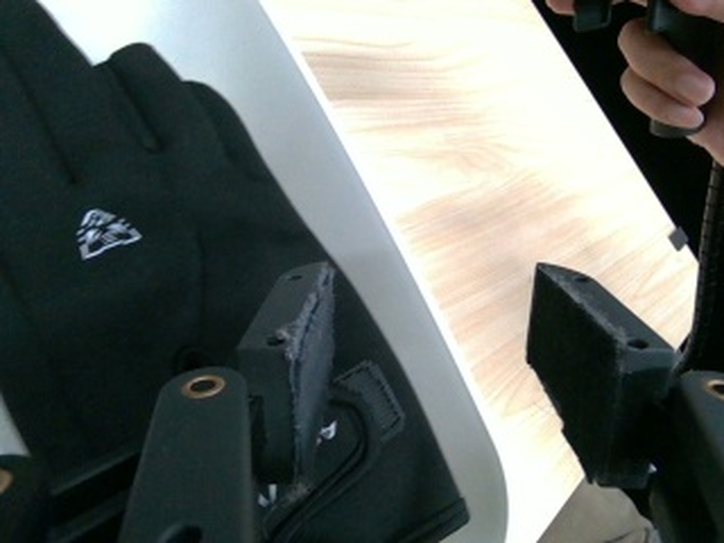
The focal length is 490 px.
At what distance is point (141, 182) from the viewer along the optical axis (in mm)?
148

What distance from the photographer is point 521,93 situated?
51.2cm

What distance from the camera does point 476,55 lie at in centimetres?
49.3

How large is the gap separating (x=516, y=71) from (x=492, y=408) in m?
0.389

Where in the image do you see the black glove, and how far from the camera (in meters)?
(116,259), 0.135 meters

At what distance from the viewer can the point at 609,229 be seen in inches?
19.48

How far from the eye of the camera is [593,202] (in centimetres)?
50.0

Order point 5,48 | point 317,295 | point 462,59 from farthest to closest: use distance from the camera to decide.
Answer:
point 462,59, point 5,48, point 317,295

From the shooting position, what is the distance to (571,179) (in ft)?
1.619

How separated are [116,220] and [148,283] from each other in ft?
0.069

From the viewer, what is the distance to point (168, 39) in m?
0.240

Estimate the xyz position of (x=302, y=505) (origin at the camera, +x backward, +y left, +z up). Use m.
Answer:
(-0.132, 0.016, -0.063)

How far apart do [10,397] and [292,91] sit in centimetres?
14.7

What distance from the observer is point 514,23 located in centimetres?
57.9

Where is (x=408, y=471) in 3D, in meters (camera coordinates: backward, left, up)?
(-0.146, -0.014, -0.060)

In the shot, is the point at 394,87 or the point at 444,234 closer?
the point at 444,234

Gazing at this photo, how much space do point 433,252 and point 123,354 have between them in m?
0.243

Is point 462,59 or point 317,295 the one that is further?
point 462,59

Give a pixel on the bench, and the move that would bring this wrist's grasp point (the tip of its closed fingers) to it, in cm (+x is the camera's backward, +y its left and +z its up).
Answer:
(487, 136), offset (-33.1, -9.9, 13.0)
